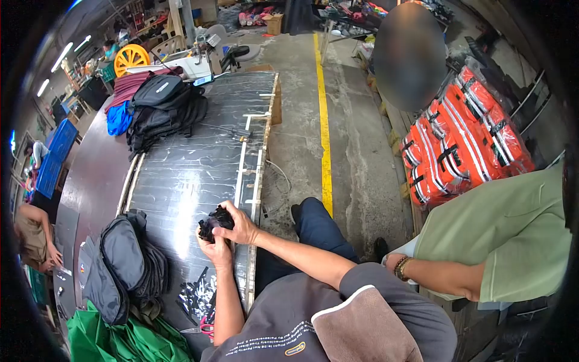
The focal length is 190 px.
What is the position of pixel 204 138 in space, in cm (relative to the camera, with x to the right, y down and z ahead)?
(-36.0, -18.9, 67.4)

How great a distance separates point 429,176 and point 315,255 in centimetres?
118.0

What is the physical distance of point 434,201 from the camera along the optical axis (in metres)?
1.077

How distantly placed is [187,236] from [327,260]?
0.455 metres

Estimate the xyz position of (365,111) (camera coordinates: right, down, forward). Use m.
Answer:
(0.814, -0.842, 1.887)

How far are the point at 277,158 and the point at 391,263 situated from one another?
1255mm

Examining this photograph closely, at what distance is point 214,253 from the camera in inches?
17.40

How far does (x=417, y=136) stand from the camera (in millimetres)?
1263

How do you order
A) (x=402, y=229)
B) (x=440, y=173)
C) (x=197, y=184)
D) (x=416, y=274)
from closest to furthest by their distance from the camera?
1. (x=416, y=274)
2. (x=197, y=184)
3. (x=440, y=173)
4. (x=402, y=229)

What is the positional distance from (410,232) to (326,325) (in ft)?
4.798

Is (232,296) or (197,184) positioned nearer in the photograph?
(232,296)

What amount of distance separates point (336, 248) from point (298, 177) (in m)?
0.943

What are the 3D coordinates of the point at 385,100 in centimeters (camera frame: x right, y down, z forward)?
(103.0, -96.1, 175.0)

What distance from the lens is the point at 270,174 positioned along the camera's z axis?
1437 millimetres

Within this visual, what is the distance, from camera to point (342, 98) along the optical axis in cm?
190.0

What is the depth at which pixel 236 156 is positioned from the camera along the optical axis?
2.127ft

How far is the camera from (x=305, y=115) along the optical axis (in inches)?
69.85

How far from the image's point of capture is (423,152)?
117.4 centimetres

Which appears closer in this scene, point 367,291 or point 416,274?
point 367,291

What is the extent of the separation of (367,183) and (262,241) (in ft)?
4.135

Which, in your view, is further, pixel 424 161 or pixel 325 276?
pixel 424 161

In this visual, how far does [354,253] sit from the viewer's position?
0.606 m

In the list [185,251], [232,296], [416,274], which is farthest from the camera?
[185,251]
